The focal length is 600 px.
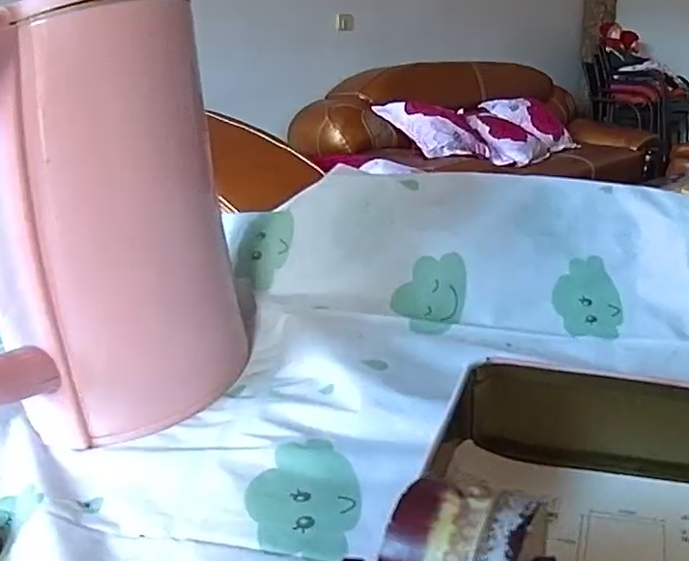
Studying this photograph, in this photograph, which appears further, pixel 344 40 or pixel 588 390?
pixel 344 40

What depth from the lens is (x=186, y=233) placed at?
0.279 m

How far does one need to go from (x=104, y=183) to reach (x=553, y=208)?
275mm

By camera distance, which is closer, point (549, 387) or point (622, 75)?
point (549, 387)

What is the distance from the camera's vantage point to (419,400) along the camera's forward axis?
25.7cm

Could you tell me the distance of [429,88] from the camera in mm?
2872

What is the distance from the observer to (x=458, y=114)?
8.631 ft

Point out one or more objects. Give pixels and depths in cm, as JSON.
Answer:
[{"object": "metal tin", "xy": [658, 414], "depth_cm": 19.3}, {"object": "pink kettle", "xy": [76, 209], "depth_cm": 23.7}]

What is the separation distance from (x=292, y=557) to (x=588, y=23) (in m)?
4.822

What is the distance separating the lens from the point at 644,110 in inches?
140.31

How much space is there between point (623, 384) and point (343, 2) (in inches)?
115.40

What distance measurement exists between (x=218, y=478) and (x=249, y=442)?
24 mm

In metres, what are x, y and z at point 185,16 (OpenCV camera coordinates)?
(-0.081, -0.131, 0.263)

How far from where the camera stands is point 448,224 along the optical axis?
1.224ft

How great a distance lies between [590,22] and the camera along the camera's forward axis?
4064 mm

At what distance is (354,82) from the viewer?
2.789m

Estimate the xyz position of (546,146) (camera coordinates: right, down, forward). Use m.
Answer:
(0.977, -0.711, 2.823)
